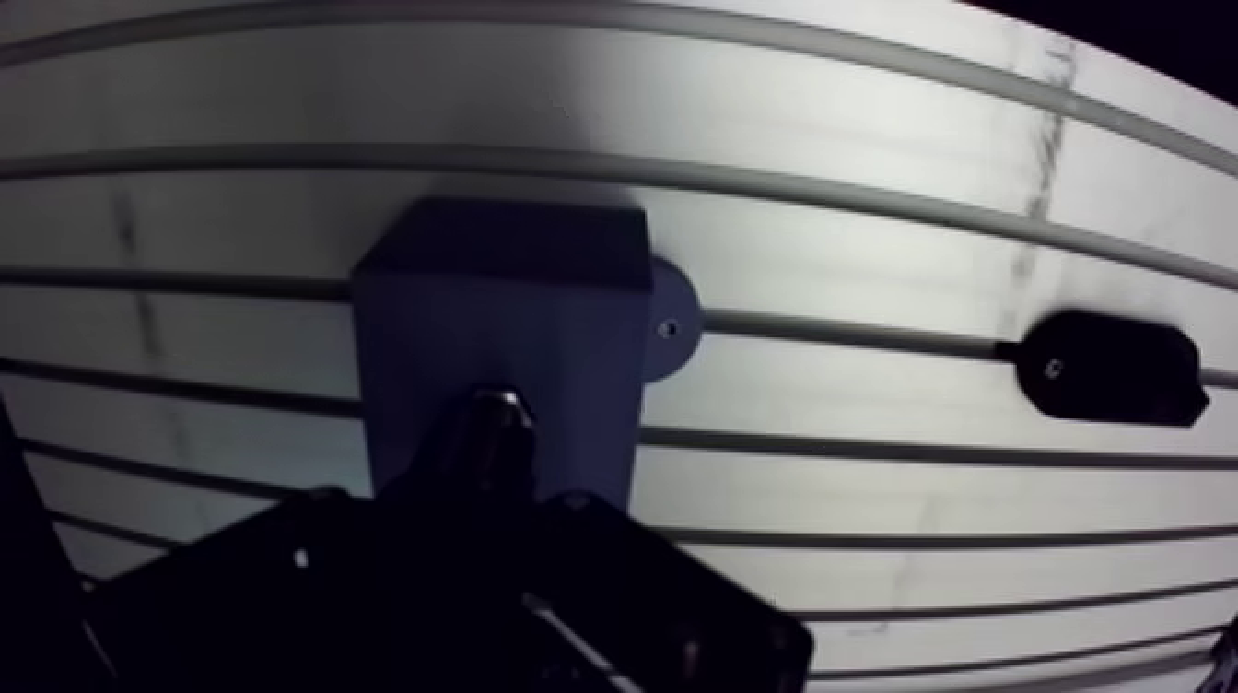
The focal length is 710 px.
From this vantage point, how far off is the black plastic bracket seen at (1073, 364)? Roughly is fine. 0.23 m
